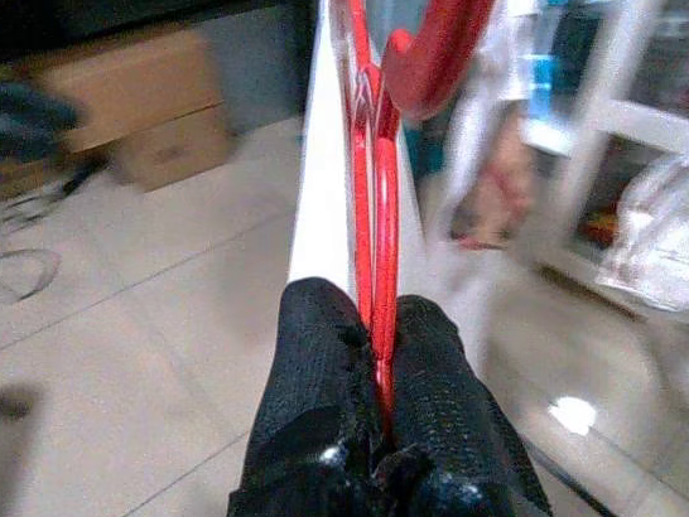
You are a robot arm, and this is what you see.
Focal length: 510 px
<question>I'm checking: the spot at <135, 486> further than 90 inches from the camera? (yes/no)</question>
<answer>No</answer>
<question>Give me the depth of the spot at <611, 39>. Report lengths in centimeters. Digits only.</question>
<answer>97.4</answer>
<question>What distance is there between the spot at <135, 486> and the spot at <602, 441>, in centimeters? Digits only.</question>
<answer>88.6</answer>
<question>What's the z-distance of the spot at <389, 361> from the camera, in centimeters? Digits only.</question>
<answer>7.4</answer>
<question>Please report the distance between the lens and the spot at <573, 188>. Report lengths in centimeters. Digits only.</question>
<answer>116.9</answer>
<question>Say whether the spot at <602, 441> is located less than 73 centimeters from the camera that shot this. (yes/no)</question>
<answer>No</answer>
